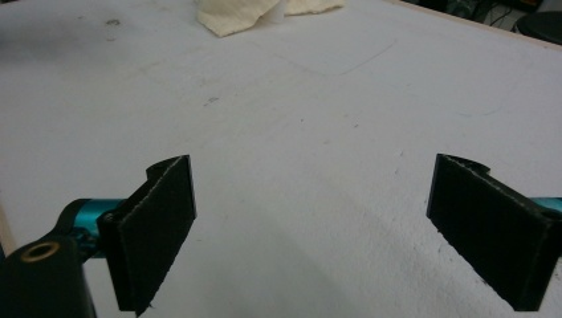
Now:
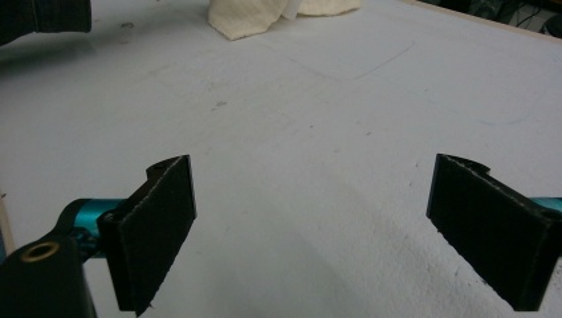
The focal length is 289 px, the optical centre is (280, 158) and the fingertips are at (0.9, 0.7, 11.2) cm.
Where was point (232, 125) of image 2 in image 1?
[225, 119]
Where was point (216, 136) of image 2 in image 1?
[210, 130]
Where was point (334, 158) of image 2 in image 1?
[325, 149]
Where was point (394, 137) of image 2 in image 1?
[380, 128]
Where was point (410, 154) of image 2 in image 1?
[395, 144]
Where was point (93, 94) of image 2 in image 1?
[84, 91]
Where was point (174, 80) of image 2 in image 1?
[165, 76]
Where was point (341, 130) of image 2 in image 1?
[330, 123]
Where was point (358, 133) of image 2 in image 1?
[346, 125]
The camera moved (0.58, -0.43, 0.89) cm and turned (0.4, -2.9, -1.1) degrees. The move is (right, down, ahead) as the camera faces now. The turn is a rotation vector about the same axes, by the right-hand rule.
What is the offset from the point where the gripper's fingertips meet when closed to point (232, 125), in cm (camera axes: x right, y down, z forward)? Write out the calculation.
In image 1: (225, 119)
Lens distortion: small
Without the rotation = (225, 119) rotated by (-0.4, 2.9, 1.1) degrees = (241, 120)
Disparity in x = 241 − 232 = 9 px, too small to triangulate
Depth ≈ 23.2 cm
Right of the camera = (x − centre x) × depth ÷ focal length = (232 − 280) × 23.2 ÷ 289 = -3.9 cm
Down from the camera = (y − centre y) × depth ÷ focal length = (125 − 158) × 23.2 ÷ 289 = -2.6 cm
Offset = (right, down, depth) − fingertips = (-3.9, -2.6, 23.2) − (0.9, 0.7, 11.2) = (-4.8, -3.3, 12.0) cm
Between the fingers? no
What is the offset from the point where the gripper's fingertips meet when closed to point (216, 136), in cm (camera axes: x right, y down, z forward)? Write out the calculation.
In image 1: (210, 130)
Lens distortion: small
Without the rotation = (210, 130) rotated by (-0.4, 2.9, 1.1) degrees = (226, 131)
Disparity in x = 226 − 216 = 10 px
Pixels from centre = 226 − 280 = -54 px
Depth = (focal length × move right − pixels from centre × move ahead) ÷ disparity = (289 × 0.58 − (-54) × 0.89) ÷ 10 = (167.62 − (-48.06)) ÷ 10 = 215.68 ÷ 10 = 21.6 cm
Right of the camera = (x − centre x) × depth ÷ focal length = (216 − 280) × 21.6 ÷ 289 = -4.8 cm
Down from the camera = (y − centre y) × depth ÷ focal length = (136 − 158) × 21.6 ÷ 289 = -1.6 cm
Offset = (right, down, depth) − fingertips = (-4.8, -1.6, 21.6) − (0.9, 0.7, 11.2) = (-5.7, -2.3, 10.4) cm
Between the fingers? no
